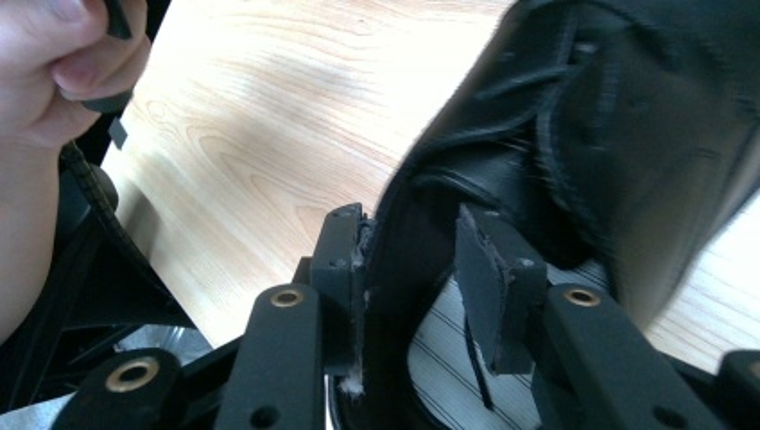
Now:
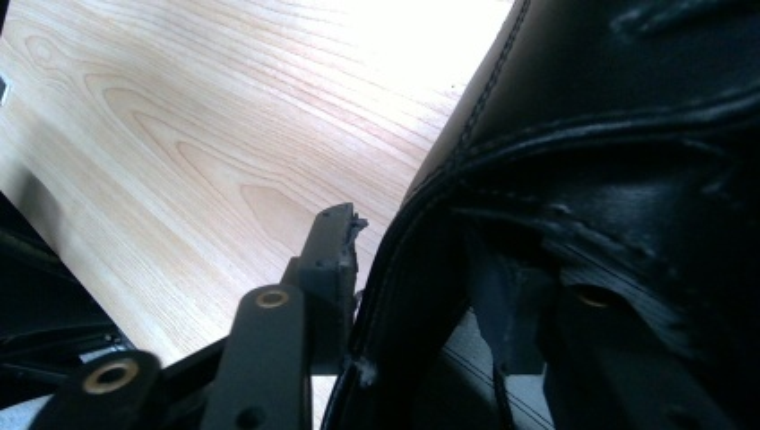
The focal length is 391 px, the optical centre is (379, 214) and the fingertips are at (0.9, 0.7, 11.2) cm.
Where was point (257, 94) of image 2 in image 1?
[314, 140]
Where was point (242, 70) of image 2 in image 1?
[304, 124]
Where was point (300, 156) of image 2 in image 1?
[341, 185]
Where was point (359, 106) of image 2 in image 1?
[386, 149]
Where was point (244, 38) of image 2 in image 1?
[307, 101]
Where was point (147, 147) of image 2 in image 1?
[228, 179]
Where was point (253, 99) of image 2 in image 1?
[311, 144]
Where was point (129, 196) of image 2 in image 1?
[211, 215]
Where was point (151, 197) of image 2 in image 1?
[227, 216]
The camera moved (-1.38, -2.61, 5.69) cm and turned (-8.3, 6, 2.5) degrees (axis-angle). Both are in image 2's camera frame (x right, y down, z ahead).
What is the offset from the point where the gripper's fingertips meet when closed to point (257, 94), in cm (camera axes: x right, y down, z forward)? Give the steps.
In image 1: (314, 140)
Lens distortion: small
With the camera's turn undone = (314, 140) rotated by (8.3, -6, -2.5) degrees = (263, 81)
Parallax in y = 81 - 94 = -13 px
Pixels from centre = 81 - 214 = -133 px
Depth = (focal length * move down - pixels from centre * move ahead) / parallax = (391 * (-2.61) - (-133) * 5.69) / (-13) = (-1020.51 - (-756.77)) / (-13) = -263.74 / (-13) = 20.3 cm
Right of the camera = (x - centre x) * depth / focal length = (257 - 379) * 20.3 / 391 = -6.3 cm
Down from the camera = (y - centre y) * depth / focal length = (94 - 214) * 20.3 / 391 = -6.2 cm
Offset = (right, down, depth) - fingertips = (-6.3, -6.2, 20.3) - (0.9, 0.7, 11.2) = (-7.2, -6.9, 9.1) cm
If I closed now, would that point be between the fingertips? no
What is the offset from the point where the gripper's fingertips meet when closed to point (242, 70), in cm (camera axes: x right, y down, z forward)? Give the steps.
In image 1: (304, 124)
Lens distortion: small
With the camera's turn undone = (304, 124) rotated by (8.3, -6, -2.5) degrees = (250, 63)
Parallax in x = 250 - 242 = 8 px, too small to triangulate
Estimated depth ≈ 20.8 cm
Right of the camera = (x - centre x) * depth / focal length = (242 - 379) * 20.8 / 391 = -7.3 cm
Down from the camera = (y - centre y) * depth / focal length = (70 - 214) * 20.8 / 391 = -7.7 cm
Offset = (right, down, depth) - fingertips = (-7.3, -7.7, 20.8) - (0.9, 0.7, 11.2) = (-8.2, -8.4, 9.6) cm
If I closed now, would that point be between the fingertips? no
